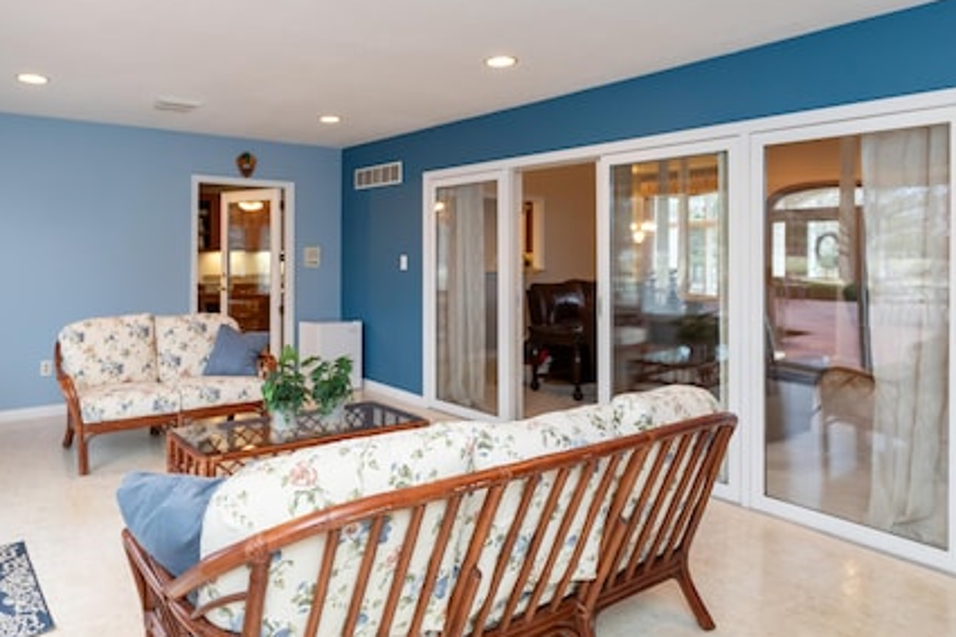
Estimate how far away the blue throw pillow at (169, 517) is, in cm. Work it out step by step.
Endpoints: (116, 489), (217, 489)
True size ≈ 23.3 cm
Apparent size = 217 - 116 = 101 px
Focal length ≈ 680 px
Distance = focal length · true size / apparent size = 680 · 23.3 / 101 = 156.9 cm
